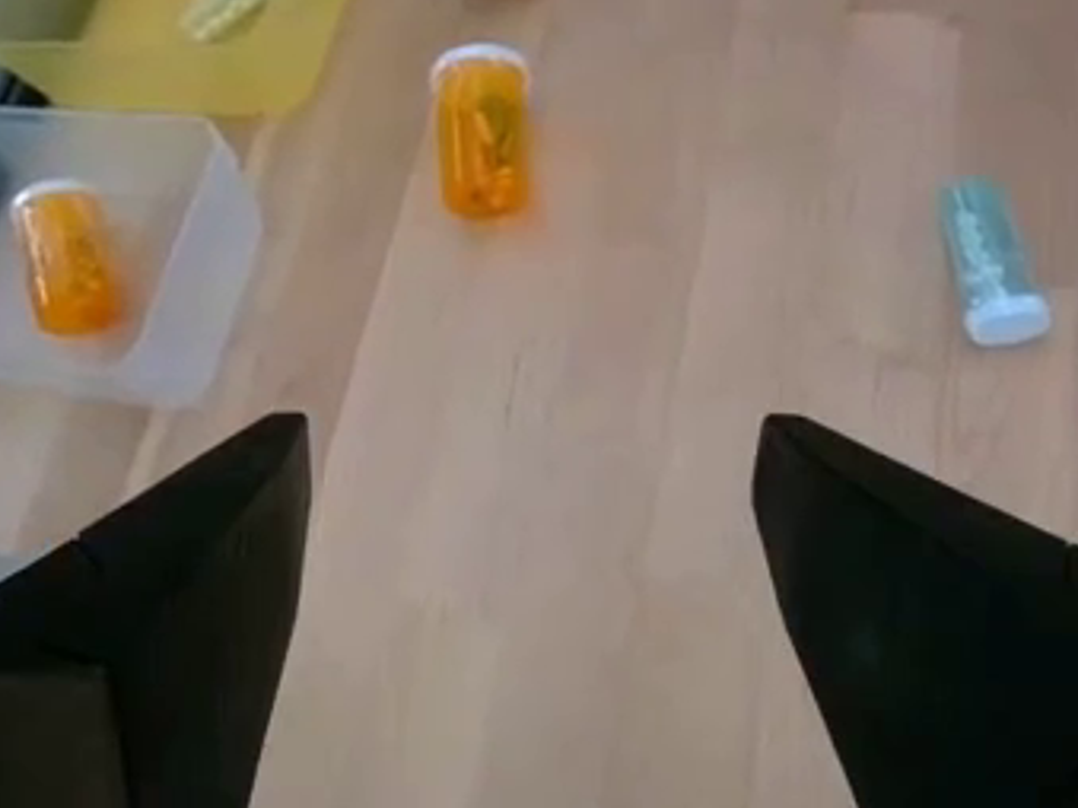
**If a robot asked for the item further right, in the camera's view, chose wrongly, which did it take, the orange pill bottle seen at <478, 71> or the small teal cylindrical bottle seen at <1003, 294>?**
the orange pill bottle

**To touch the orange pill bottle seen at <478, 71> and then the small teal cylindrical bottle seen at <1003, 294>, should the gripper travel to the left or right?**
right

